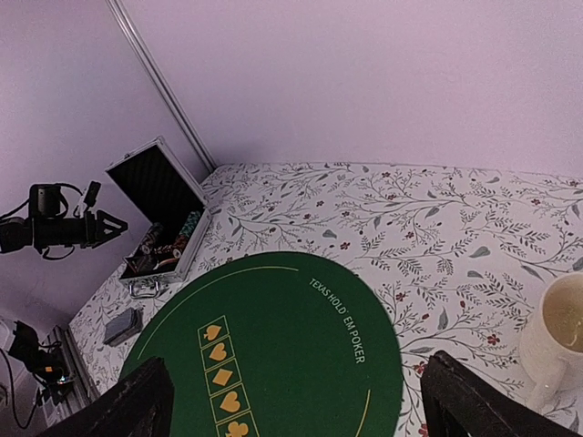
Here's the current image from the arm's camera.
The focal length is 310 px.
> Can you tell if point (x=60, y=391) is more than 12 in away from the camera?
yes
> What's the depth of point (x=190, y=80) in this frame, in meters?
I'd estimate 0.793 m.
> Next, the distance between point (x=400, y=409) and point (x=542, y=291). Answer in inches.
Around 8.8 in.
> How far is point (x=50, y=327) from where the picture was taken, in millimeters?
Somewhere near 682 mm.
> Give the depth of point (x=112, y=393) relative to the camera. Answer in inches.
The camera is 2.6 in from point (x=112, y=393).
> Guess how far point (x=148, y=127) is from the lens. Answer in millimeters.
Around 868 mm.
